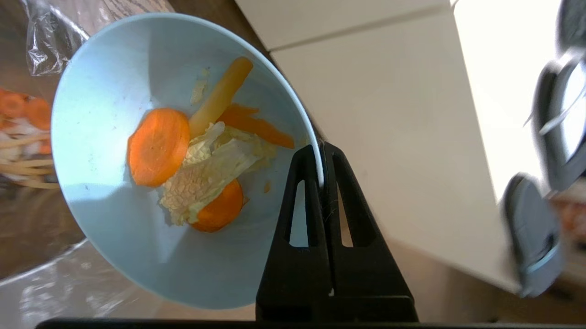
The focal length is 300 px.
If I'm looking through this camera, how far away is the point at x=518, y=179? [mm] ~413mm
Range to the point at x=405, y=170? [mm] ~486mm
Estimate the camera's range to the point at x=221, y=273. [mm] ~149mm
